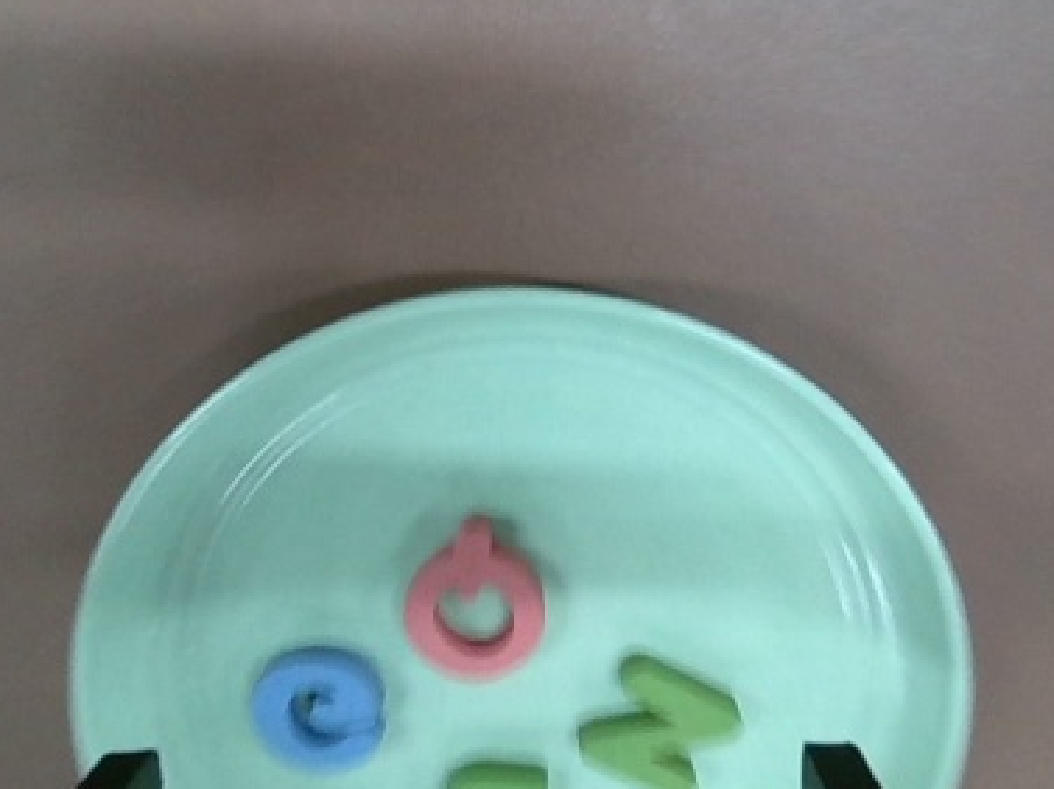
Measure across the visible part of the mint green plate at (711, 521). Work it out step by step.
Real size ≈ 19.7 cm
Opposite edges: (74, 663), (968, 663)
Size in pixels = 968 − 74 = 894 px
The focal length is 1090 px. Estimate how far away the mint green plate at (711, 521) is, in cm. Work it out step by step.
Depth = focal length × real size / size in pixels = 1090 × 19.7 / 894 = 24.0 cm
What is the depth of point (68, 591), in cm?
25.9
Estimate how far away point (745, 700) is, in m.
0.264
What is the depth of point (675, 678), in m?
0.259
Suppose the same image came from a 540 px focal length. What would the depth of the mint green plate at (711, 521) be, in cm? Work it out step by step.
Depth = focal length × real size / size in pixels = 540 × 19.7 / 894 = 11.9 cm
